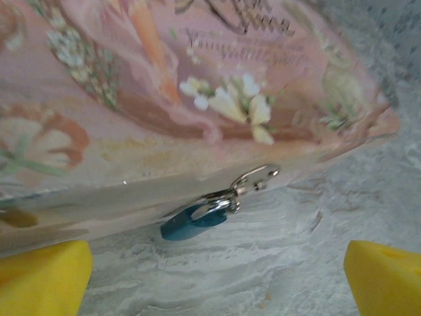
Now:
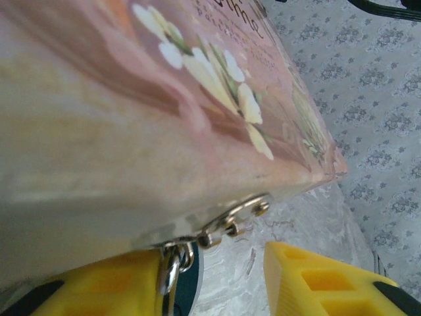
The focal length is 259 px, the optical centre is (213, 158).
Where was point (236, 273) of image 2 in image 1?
[298, 228]
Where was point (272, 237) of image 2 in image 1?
[346, 204]
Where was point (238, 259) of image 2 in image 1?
[301, 217]
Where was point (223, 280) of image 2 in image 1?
[283, 231]
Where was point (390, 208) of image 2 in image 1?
out of view
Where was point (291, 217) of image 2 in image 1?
[376, 188]
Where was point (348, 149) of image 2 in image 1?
out of view
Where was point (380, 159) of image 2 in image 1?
out of view
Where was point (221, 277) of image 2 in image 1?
[281, 228]
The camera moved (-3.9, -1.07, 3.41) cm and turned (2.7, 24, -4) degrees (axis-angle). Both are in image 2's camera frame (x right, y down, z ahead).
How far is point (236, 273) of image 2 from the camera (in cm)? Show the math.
In image 1: (298, 228)
Lens distortion: small
With the camera's turn undone = (298, 228) rotated by (-2.7, -24, 4) degrees = (182, 240)
Disparity in x = 182 - 236 = -54 px
Pixels from centre = 182 - 213 = -31 px
Depth = (focal length × move right - pixels from centre × move ahead) / disparity = (259 × (-3.9) - (-31) × 3.41) / (-54) = (-1010.1 - (-105.71)) / (-54) = -904.39 / (-54) = 16.7 cm
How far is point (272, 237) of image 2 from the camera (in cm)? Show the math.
In image 1: (346, 204)
Lens distortion: small
With the camera's turn undone = (346, 204) rotated by (-2.7, -24, 4) degrees = (225, 216)
Disparity in x = 225 - 272 = -47 px
Pixels from centre = 225 - 213 = 12 px
Depth = (focal length × move right - pixels from centre × move ahead) / disparity = (259 × (-3.9) - 12 × 3.41) / (-47) = (-1010.1 - 40.92) / (-47) = -1051.02 / (-47) = 22.4 cm
